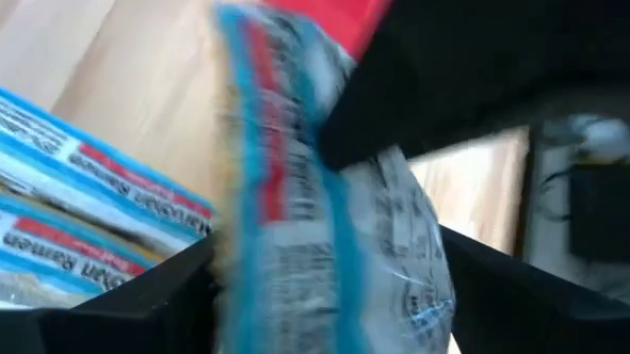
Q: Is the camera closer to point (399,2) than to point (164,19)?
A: Yes
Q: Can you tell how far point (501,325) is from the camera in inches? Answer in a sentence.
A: The distance between the camera and point (501,325) comes out to 2.9 inches.
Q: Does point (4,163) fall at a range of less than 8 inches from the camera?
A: Yes
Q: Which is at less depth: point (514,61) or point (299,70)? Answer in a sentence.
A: Of the two, point (514,61) and point (299,70), the one nearest the camera is point (514,61).
